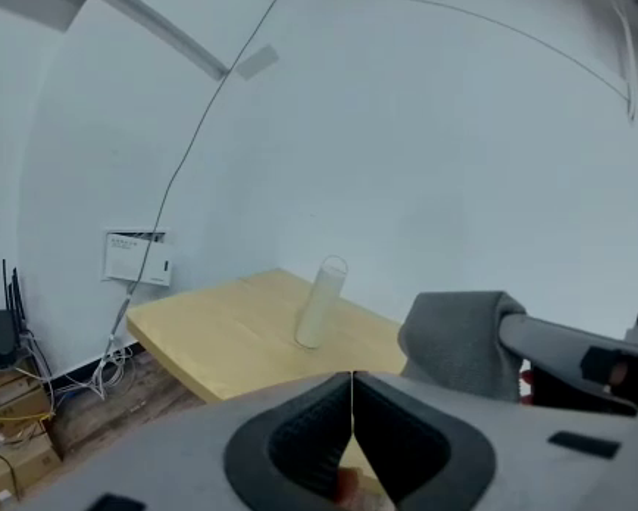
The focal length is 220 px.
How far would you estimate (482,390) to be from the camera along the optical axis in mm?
111

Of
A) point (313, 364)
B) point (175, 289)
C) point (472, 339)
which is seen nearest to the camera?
point (472, 339)

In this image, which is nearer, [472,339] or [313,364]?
[472,339]

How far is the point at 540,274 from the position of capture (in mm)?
575

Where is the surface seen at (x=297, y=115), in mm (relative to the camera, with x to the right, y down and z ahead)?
(-100, -580, 842)

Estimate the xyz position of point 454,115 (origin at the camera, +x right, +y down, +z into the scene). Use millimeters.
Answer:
(479, -517, 638)

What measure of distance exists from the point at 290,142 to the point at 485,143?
75.2cm

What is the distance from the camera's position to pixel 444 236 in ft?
2.275

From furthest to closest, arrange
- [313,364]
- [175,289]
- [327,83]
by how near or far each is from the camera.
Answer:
[175,289], [327,83], [313,364]

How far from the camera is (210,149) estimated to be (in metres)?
1.000

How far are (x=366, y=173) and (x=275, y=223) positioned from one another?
0.412 meters

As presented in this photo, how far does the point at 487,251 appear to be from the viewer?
64.4cm

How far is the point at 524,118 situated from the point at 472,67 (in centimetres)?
28.6

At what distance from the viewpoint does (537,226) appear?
0.569 m

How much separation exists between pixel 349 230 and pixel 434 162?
395 millimetres

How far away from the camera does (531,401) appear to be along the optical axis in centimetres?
9.9

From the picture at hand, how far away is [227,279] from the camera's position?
1.020 metres

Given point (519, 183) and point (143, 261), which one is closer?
point (519, 183)

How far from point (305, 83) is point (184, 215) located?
0.856 meters

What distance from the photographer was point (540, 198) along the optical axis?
0.555 metres

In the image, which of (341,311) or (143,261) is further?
(143,261)

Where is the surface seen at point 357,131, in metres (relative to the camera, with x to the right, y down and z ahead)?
(0.138, -0.469, 0.766)

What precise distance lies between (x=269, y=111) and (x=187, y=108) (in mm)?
358
